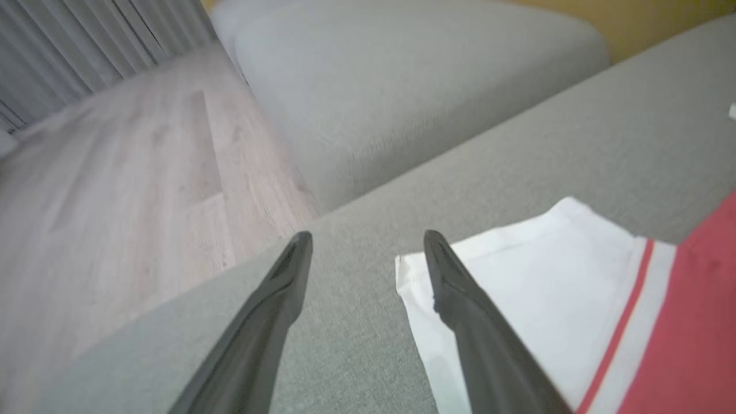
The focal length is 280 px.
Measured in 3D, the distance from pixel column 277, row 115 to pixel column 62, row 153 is 1.92 m.
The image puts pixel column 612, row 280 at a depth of 0.15 m.
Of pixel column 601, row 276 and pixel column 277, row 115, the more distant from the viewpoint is pixel column 277, row 115.
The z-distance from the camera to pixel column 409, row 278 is 0.19 m.
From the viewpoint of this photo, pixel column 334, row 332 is 0.17 m away.
